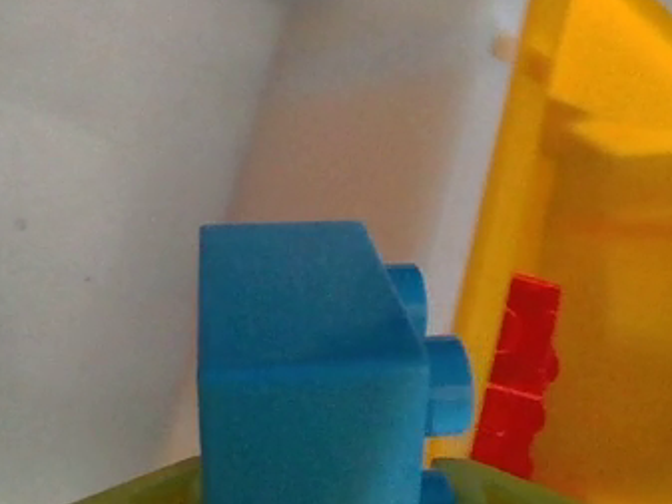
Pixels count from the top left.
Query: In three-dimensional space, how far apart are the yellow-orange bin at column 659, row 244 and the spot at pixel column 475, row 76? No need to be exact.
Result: 12 centimeters.
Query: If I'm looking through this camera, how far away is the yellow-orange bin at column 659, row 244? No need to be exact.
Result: 24 centimeters.
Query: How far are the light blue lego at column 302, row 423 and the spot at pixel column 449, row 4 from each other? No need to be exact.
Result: 12 centimeters.
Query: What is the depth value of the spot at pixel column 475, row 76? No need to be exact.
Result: 15 centimeters.
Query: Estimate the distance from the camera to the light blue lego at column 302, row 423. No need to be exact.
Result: 6 centimeters.
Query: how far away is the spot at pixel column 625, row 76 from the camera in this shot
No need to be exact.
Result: 20 centimeters.
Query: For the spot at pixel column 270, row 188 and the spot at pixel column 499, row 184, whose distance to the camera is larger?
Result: The spot at pixel column 270, row 188.
